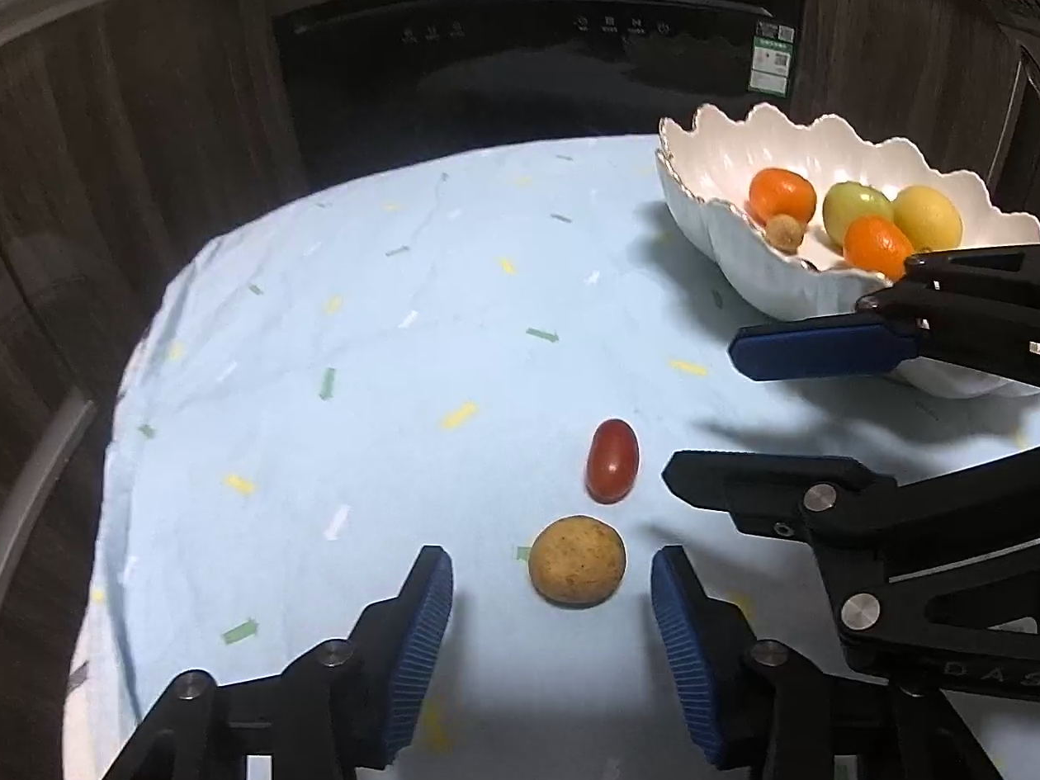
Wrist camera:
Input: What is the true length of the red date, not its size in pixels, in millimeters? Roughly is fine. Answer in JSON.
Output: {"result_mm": 30}
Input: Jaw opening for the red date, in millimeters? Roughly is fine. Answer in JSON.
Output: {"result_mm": 18}
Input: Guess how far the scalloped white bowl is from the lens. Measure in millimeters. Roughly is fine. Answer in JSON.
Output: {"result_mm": 274}
